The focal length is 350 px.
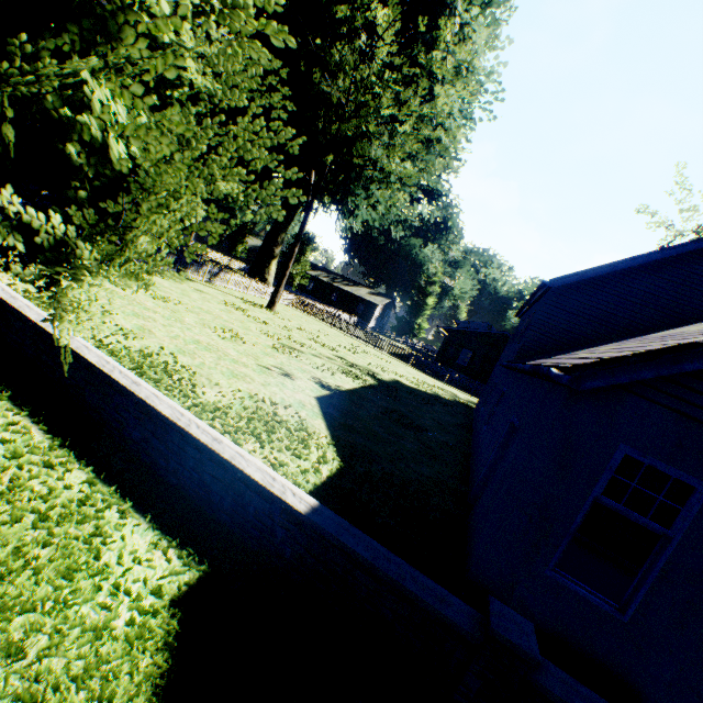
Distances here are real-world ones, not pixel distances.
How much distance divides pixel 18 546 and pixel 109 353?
196 inches

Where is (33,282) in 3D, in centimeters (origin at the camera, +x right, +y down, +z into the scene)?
(-221, -48, 245)

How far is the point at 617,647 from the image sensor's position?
4.58 metres

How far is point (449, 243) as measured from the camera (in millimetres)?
75500

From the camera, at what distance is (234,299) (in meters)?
23.4

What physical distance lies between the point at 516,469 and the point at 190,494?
185 inches

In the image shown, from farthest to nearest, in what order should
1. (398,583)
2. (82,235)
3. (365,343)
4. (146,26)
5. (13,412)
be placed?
(365,343), (13,412), (398,583), (82,235), (146,26)

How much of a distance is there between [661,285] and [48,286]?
55.2ft

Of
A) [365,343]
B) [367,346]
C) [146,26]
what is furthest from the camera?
[365,343]

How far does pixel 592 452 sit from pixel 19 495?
6.57 metres

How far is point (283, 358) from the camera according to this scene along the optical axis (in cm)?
1366

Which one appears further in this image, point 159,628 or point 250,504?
point 250,504

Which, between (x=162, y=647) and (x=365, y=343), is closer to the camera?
(x=162, y=647)

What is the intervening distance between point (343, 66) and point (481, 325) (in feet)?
181

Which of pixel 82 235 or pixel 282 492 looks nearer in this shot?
pixel 82 235

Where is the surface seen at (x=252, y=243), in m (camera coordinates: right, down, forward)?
(-19.99, -21.76, 70.69)

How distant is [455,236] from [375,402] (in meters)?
67.1

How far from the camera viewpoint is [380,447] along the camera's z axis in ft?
29.7

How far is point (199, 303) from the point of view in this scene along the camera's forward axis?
54.8ft

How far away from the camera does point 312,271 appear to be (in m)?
60.1

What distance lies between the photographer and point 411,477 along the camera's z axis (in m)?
8.10

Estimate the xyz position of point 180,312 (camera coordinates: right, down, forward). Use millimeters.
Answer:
(-6534, -1492, 13445)

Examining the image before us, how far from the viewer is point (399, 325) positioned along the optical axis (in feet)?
206
